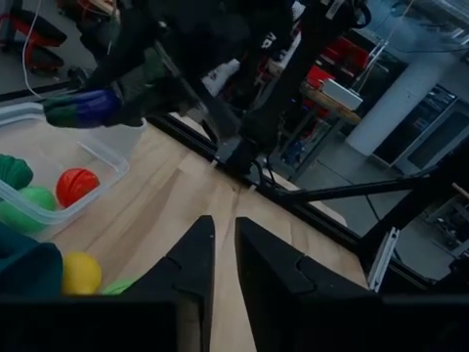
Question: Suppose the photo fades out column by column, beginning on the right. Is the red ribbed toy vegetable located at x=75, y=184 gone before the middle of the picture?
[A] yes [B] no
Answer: [B] no

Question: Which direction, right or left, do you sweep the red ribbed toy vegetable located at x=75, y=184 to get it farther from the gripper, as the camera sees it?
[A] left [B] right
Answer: [A] left

